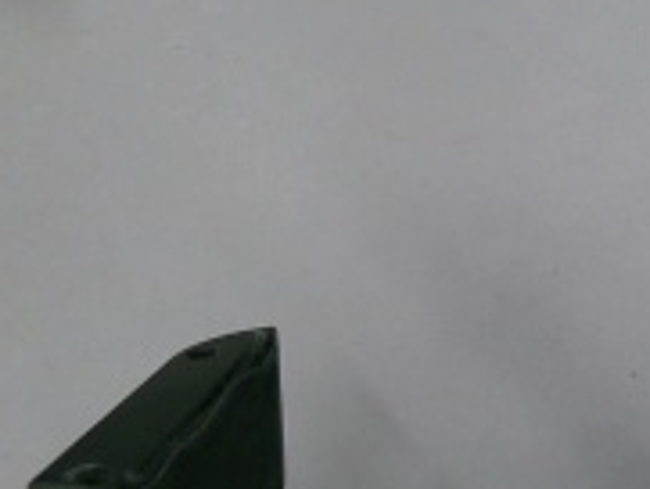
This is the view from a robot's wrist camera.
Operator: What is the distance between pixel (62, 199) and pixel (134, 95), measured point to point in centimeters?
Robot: Around 3.1 centimeters
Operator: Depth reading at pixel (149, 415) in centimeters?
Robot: Around 7.5 centimeters
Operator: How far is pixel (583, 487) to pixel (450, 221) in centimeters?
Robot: Around 5.8 centimeters
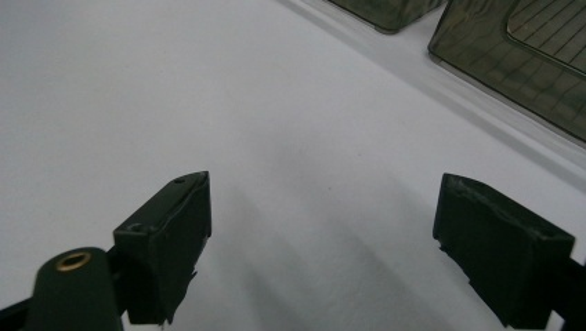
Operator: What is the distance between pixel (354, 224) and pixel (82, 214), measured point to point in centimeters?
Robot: Around 11.7 centimeters
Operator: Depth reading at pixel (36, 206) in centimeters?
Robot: Around 12.9 centimeters
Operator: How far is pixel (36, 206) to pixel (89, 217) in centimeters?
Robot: Around 2.5 centimeters
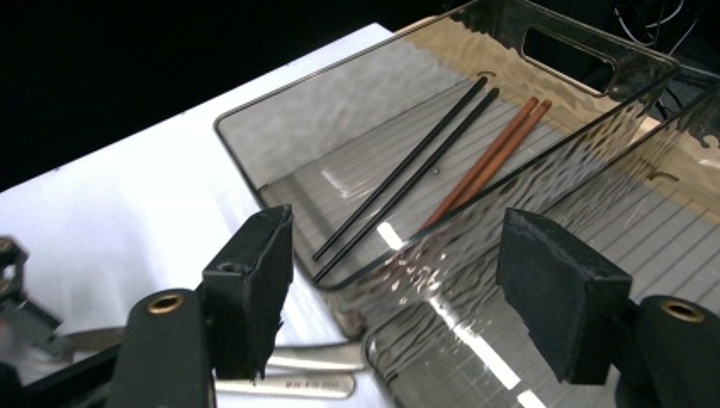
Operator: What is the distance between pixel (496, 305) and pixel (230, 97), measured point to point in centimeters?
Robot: Around 32.8 centimeters
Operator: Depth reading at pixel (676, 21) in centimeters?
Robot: Around 115.0 centimeters
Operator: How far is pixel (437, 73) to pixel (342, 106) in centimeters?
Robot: Around 9.9 centimeters
